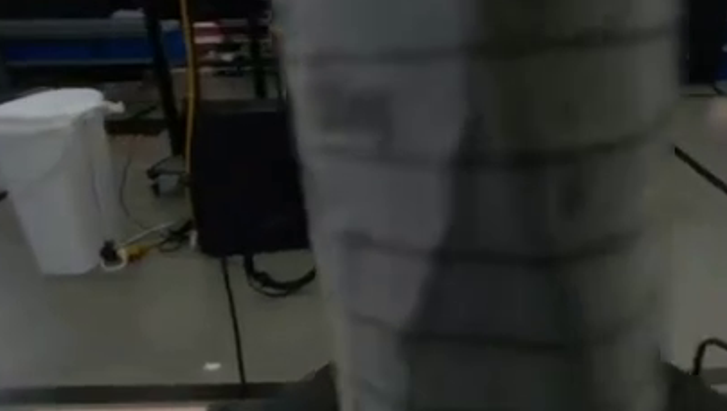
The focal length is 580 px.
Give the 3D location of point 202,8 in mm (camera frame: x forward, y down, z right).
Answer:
(2606, -835, -672)

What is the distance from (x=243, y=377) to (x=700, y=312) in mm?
1508

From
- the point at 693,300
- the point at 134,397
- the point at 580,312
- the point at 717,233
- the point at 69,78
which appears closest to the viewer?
the point at 580,312

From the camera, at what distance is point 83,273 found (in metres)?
2.375

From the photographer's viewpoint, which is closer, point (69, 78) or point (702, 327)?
point (702, 327)

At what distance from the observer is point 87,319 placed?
6.748ft

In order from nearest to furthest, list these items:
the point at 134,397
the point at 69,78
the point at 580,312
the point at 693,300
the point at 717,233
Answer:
the point at 580,312 → the point at 134,397 → the point at 693,300 → the point at 717,233 → the point at 69,78

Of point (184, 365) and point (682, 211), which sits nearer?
point (184, 365)

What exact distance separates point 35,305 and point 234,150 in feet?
2.895

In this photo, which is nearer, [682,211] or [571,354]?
[571,354]

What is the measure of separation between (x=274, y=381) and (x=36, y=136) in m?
1.184

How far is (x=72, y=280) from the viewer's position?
91.31 inches

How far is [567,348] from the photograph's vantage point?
4.8cm

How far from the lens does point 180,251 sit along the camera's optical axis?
2485 mm

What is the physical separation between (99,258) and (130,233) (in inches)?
8.31

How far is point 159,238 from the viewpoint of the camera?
255.1 cm

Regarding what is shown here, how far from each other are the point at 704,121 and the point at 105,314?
12.229ft

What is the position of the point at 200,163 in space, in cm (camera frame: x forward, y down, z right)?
(215.2, -14.7, -56.6)

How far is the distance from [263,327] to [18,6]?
10.617 feet

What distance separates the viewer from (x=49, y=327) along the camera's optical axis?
2.039 metres

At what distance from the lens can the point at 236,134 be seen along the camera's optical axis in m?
2.133

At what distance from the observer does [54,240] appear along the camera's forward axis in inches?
91.26

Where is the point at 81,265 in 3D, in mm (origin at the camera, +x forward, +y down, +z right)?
(2381, 237, -1077)
